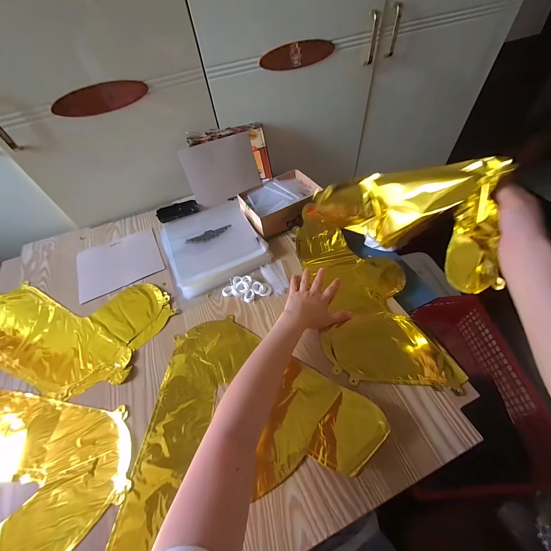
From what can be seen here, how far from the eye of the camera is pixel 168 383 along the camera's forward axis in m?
0.442

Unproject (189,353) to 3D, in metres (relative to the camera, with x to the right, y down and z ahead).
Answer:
(-0.162, 0.147, 0.473)

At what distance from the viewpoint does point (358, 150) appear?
0.888 metres

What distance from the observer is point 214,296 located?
545 millimetres

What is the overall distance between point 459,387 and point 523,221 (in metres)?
0.262

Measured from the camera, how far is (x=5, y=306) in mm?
594

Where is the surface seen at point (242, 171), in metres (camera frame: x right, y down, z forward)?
(-0.094, -0.294, 0.710)

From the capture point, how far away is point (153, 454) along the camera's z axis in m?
0.381

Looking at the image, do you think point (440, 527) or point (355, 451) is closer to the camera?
point (355, 451)

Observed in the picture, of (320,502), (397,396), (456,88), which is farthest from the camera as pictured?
(456,88)

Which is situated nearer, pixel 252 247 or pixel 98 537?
pixel 98 537

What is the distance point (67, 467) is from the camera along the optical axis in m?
0.385

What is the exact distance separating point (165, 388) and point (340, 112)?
84.7 cm

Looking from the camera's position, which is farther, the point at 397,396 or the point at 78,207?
the point at 78,207

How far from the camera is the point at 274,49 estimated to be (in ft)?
1.960

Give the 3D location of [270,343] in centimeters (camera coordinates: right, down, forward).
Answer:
(-0.8, 10.2, 37.6)

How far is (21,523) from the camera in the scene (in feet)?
1.127

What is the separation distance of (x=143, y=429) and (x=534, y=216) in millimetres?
632

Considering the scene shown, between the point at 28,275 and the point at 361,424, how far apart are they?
0.813 m

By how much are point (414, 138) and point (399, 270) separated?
1.192 meters

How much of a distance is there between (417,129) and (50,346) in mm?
1740

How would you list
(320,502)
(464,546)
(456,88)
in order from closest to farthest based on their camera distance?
(320,502) < (464,546) < (456,88)

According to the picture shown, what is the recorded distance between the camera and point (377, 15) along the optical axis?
61.3 centimetres
